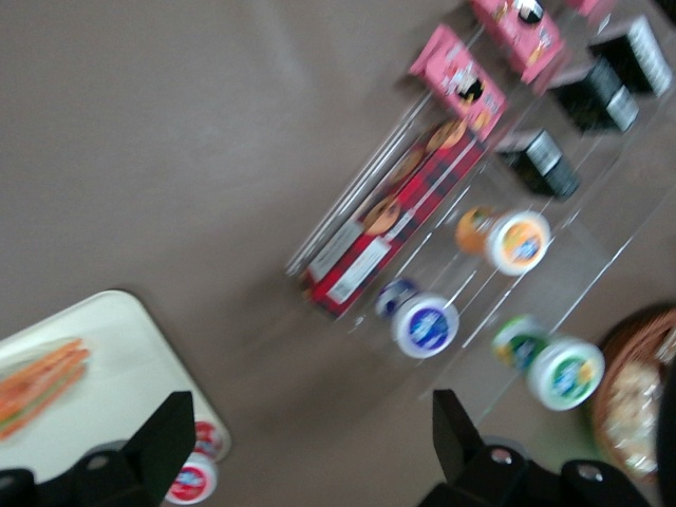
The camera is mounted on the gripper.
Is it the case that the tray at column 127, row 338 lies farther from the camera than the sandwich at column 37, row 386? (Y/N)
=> Y
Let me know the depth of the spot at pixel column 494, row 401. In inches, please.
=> Looks like 23.6 in.
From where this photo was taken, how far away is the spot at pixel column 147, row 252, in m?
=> I'd say 0.477 m.
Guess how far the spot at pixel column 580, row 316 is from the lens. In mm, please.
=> 612 mm from the camera.
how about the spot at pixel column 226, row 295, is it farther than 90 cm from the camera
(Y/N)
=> N
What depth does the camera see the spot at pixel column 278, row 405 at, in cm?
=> The depth is 54.6 cm.
